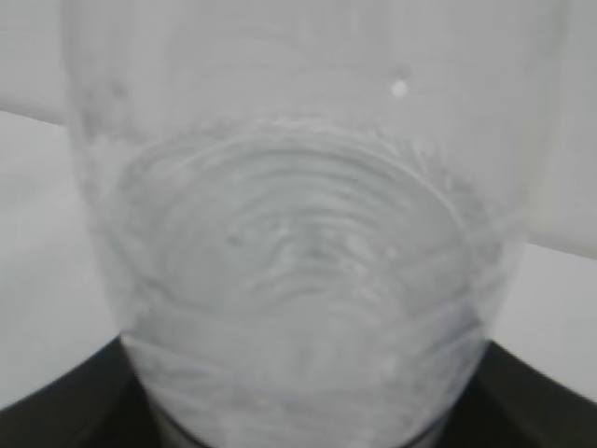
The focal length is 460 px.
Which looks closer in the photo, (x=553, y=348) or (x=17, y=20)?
(x=553, y=348)

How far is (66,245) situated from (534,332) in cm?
38.4

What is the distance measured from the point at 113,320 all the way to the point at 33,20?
0.40 metres

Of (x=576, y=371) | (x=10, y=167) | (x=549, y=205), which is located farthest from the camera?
(x=10, y=167)

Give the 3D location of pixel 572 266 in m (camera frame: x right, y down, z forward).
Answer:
(0.235, 0.051, 0.399)

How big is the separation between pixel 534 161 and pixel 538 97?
0.05 m

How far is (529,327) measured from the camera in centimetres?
33.7

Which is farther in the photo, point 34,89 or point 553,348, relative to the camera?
point 34,89

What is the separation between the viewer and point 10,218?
17.03 inches

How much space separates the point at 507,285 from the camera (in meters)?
0.37

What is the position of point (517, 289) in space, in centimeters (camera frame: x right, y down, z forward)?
(17.4, 6.7, 37.1)

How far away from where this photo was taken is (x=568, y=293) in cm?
36.9

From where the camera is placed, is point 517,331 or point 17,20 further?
point 17,20

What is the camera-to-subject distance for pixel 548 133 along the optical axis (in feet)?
1.23

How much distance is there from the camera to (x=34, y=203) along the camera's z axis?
1.499 ft

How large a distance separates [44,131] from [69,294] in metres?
0.33

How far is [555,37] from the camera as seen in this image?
0.34 m

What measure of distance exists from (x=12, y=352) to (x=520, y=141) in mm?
407

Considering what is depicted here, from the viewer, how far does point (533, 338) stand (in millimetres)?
329

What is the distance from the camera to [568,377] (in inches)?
11.86

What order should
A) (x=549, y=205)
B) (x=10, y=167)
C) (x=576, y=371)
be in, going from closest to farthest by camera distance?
(x=576, y=371) < (x=549, y=205) < (x=10, y=167)

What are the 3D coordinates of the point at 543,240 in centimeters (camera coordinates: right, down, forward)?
(22.3, 3.1, 42.3)

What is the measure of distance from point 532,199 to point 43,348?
0.40 metres
